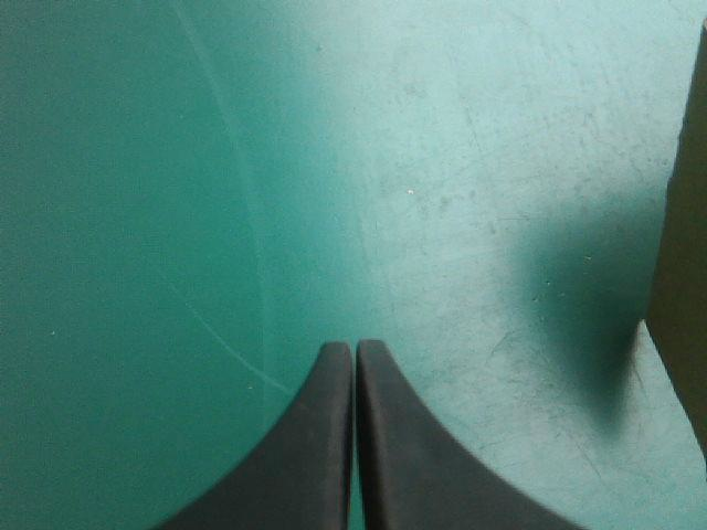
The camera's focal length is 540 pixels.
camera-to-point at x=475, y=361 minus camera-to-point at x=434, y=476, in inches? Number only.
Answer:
10.1
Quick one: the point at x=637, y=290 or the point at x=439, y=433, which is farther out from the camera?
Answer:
point at x=637, y=290
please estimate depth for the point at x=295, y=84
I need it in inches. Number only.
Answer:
14.8
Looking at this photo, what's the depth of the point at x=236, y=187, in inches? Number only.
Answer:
14.2
